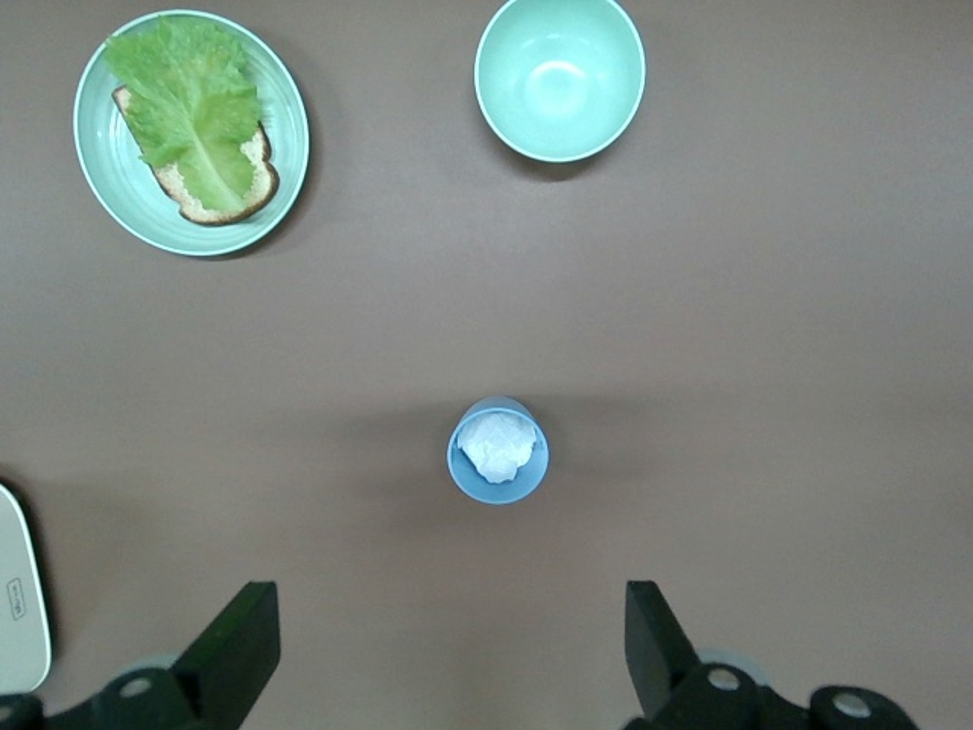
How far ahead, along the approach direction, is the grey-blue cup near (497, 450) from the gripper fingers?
0.346 m
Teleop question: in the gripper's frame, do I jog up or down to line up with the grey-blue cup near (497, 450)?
down
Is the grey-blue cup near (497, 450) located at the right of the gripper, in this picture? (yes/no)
yes
